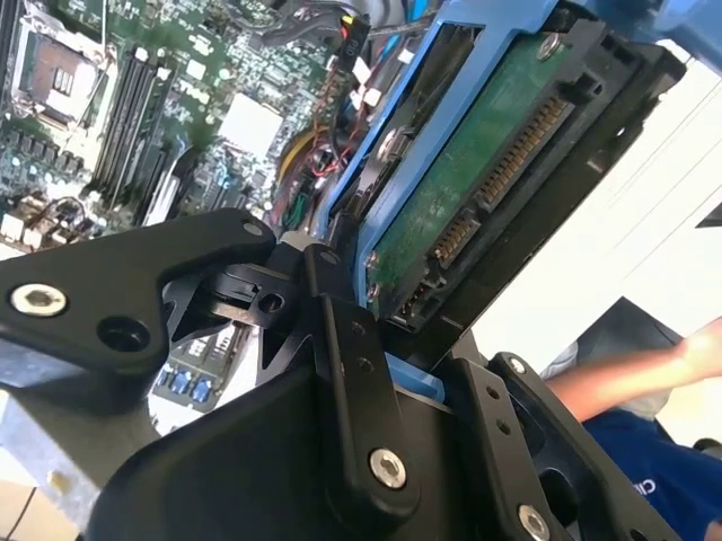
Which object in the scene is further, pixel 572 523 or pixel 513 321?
pixel 513 321

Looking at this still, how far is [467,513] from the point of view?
77 millimetres

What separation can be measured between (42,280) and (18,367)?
0.01 m

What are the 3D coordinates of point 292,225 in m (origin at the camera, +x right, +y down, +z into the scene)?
(-0.063, -0.040, 0.424)

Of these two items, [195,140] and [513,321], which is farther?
[513,321]

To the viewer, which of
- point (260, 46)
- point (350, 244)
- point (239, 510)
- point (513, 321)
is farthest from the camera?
point (513, 321)

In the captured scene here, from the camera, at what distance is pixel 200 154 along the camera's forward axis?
1.424 ft

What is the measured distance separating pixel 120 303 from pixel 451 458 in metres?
0.07

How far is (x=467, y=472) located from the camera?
0.08m

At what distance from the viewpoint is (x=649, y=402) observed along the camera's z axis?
106.8cm

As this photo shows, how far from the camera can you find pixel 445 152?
11.2cm

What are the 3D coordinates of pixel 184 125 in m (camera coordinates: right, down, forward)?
(-0.165, -0.135, 0.420)

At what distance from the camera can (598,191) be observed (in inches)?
18.60

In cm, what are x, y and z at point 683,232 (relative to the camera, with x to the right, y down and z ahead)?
(36.1, -4.0, 49.3)

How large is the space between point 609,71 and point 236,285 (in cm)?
8.8

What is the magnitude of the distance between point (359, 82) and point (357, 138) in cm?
4.3

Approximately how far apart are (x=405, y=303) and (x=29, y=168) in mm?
485

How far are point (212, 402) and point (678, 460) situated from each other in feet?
2.96

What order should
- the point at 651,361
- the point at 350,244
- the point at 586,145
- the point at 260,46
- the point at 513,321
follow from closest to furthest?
the point at 586,145 → the point at 350,244 → the point at 260,46 → the point at 513,321 → the point at 651,361

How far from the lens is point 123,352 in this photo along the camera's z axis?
6.5cm

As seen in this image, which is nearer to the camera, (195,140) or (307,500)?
(307,500)

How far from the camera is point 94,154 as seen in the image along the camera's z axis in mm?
431

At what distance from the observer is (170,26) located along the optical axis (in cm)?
37.9
